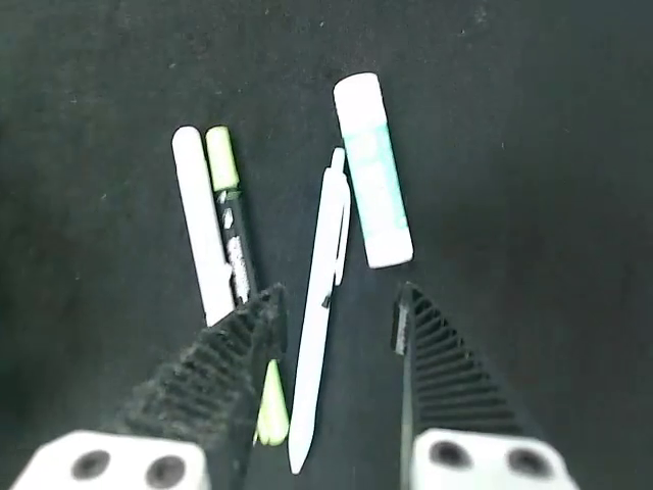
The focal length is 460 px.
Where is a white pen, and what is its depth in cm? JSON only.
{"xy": [323, 277], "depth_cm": 21.7}
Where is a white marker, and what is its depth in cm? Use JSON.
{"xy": [201, 231], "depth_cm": 20.8}
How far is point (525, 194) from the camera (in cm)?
22.7
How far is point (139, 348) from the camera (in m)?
0.21
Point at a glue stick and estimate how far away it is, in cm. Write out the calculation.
Pixel: (371, 185)
Opposite edges: (353, 76), (392, 265)
Size in the image = √((392 - 353)² + (265 - 76)²) = 193 px
Physical size ≈ 8.8 cm
Distance from the camera = focal length · physical size / size in the image = 460 · 8.8 / 193 = 21.0 cm
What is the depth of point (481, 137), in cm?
22.4
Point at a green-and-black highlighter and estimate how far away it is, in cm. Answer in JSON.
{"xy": [237, 254], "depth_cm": 21.0}
